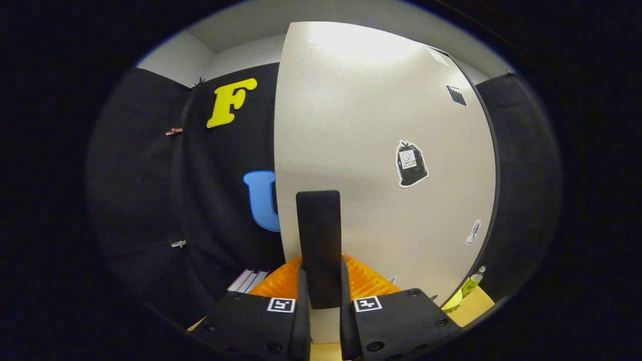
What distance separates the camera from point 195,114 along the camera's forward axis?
66.2 cm

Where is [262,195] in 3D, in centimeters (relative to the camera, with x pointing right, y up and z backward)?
(-25.6, -3.9, -64.1)

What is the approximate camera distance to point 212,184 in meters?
0.68

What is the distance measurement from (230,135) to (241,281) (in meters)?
0.73

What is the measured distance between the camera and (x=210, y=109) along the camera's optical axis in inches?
26.41

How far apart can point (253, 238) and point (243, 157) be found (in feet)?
1.44

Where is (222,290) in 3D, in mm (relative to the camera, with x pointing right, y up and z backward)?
(-634, -734, -666)

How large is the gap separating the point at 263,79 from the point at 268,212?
81.9 centimetres

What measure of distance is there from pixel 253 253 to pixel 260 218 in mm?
235

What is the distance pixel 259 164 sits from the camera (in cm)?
69.0

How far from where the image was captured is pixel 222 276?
0.67m

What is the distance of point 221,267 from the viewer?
0.68 meters

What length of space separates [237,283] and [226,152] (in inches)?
25.65

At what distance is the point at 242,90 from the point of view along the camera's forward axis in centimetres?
67.8

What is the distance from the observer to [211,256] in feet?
2.19

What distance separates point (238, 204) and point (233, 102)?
62.7cm

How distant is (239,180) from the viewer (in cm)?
68.3

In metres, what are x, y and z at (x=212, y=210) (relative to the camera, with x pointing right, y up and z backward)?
(-0.554, -0.134, -0.669)
